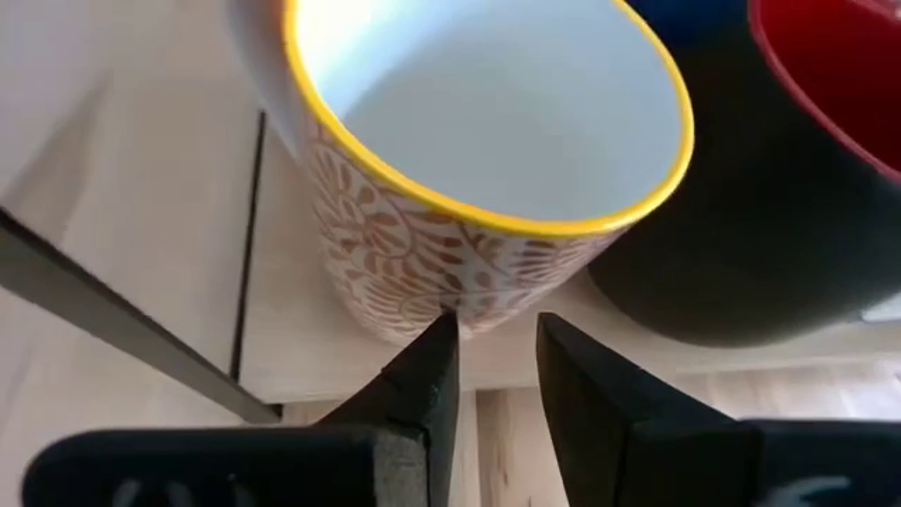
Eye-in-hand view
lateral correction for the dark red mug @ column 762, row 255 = right
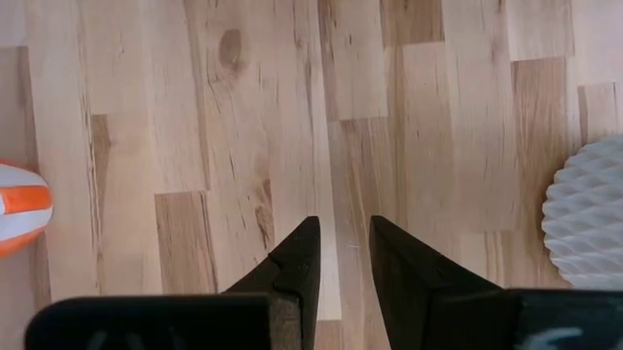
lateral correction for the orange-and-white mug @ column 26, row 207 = left
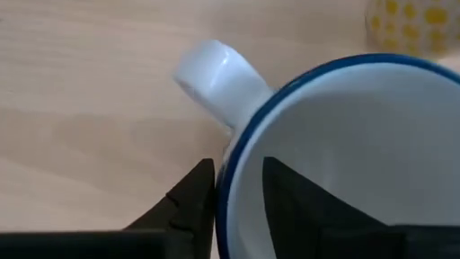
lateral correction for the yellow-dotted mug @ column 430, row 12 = right
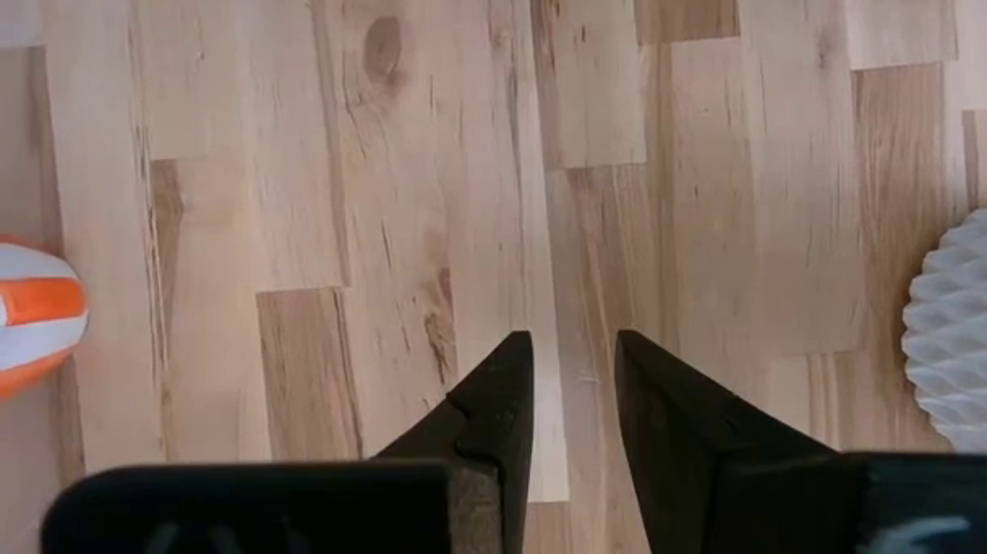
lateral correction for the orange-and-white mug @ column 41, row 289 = left
